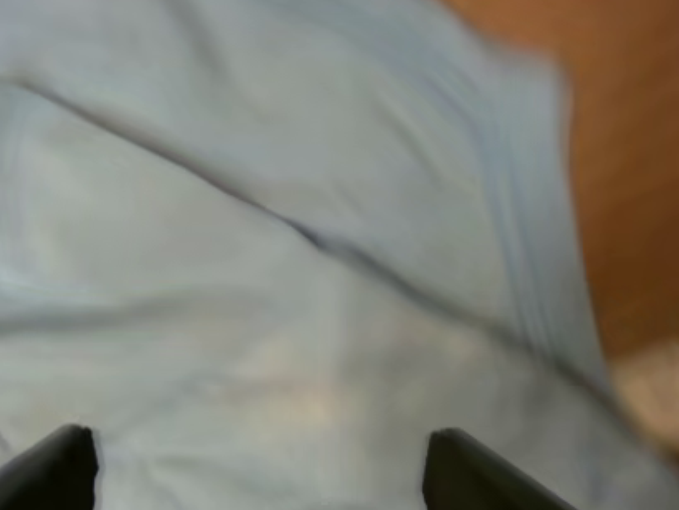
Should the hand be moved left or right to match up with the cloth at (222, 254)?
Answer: Left
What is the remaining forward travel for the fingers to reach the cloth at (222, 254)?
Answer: About 0.130 m
